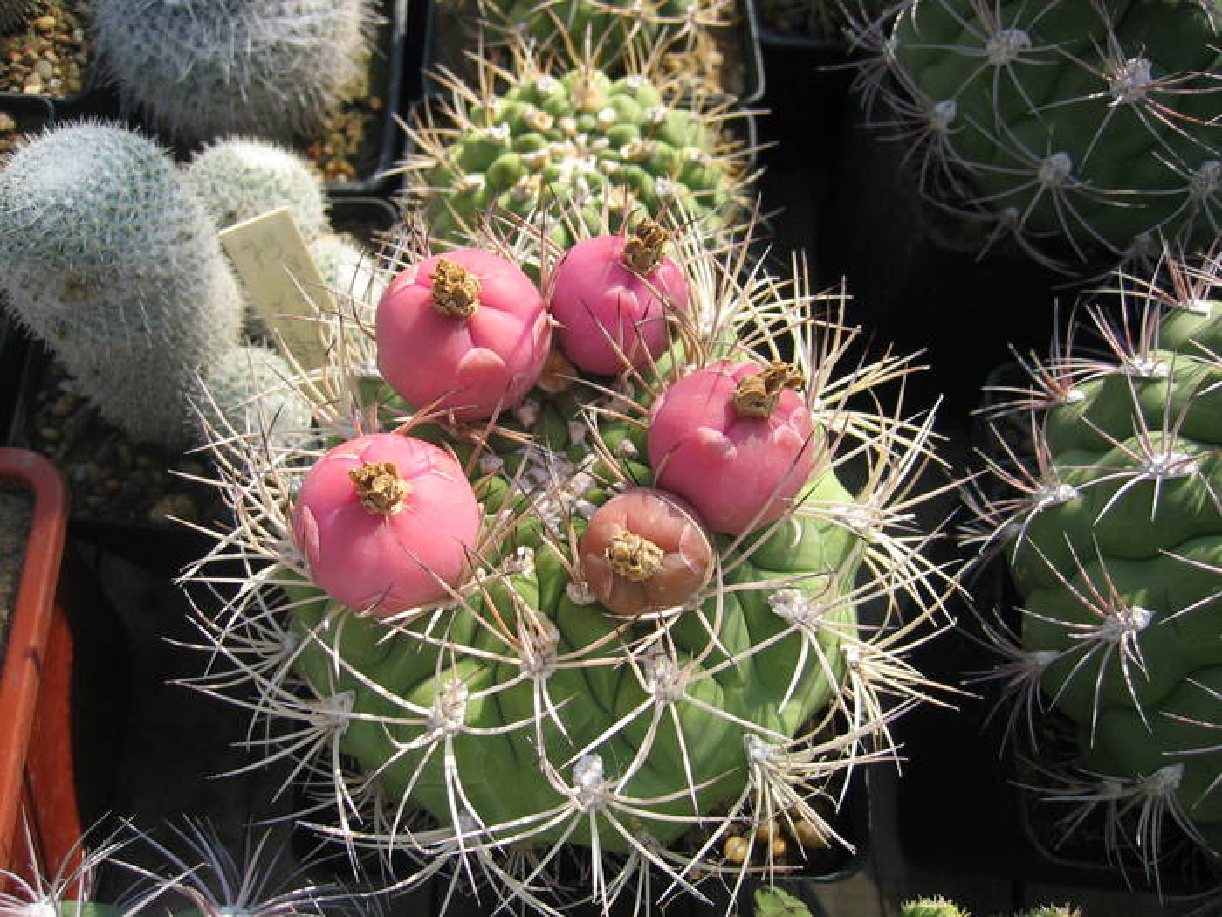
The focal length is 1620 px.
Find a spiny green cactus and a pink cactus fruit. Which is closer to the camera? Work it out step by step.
Spiny green cactus: pixel (1126, 556), depth ≈ 25.7 cm
Pink cactus fruit: pixel (386, 523), depth ≈ 20.9 cm
Compare the depths: 20.9 < 25.7
Answer: pink cactus fruit
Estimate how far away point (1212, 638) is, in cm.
24.5
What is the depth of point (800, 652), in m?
0.228
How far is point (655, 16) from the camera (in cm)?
35.7
